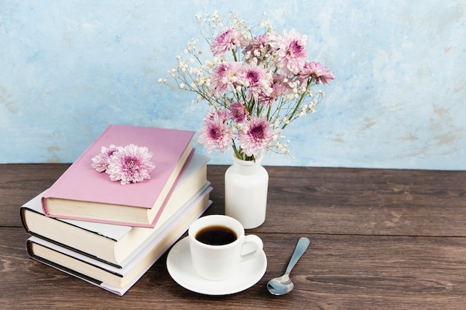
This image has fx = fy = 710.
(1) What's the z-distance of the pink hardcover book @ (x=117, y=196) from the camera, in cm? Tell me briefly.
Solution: The camera is 87.1 cm from the pink hardcover book @ (x=117, y=196).
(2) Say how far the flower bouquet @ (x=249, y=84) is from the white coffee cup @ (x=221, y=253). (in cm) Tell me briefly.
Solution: Around 20.9 cm.
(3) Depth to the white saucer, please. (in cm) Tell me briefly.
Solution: Somewhere near 87.4 cm.
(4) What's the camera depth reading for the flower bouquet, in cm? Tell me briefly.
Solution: Depth: 86.0 cm.
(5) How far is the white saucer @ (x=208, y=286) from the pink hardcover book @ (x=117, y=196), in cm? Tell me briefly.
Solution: The distance is about 15.8 cm.
